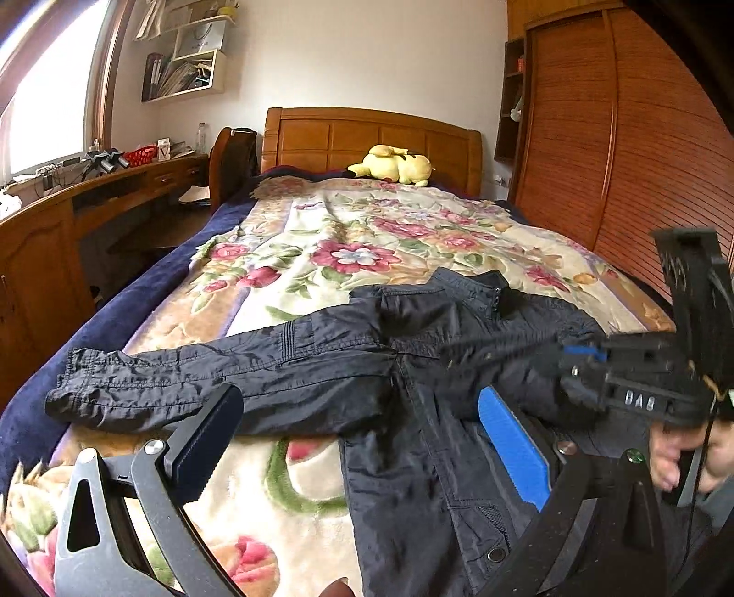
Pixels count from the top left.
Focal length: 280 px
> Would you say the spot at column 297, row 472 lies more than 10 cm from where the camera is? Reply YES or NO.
YES
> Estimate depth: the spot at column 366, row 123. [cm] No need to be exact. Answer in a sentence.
Seen from the camera, the spot at column 366, row 123 lies at a depth of 150 cm.
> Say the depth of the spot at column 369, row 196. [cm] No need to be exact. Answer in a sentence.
The spot at column 369, row 196 lies at roughly 128 cm from the camera.
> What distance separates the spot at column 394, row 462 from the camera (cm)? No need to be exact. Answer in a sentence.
The estimated depth of the spot at column 394, row 462 from the camera is 23 cm.
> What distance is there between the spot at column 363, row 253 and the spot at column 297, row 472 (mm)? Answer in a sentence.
As the crow flies, the spot at column 363, row 253 to the spot at column 297, row 472 is 523 mm.
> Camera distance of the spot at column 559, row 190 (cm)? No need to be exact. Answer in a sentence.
In this image, the depth of the spot at column 559, row 190 is roughly 113 cm.
